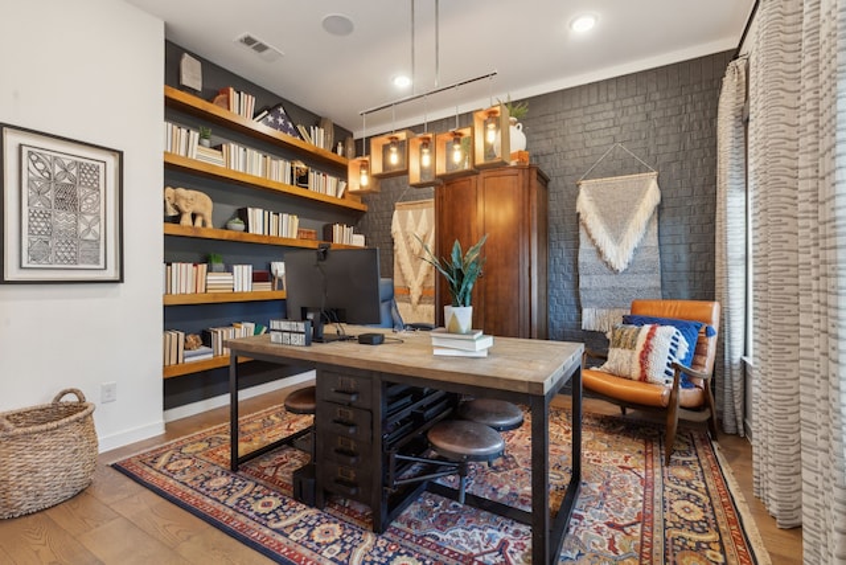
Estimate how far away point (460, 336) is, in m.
1.674
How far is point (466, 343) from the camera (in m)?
1.678
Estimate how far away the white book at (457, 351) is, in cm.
167.5
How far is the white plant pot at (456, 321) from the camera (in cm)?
169.6
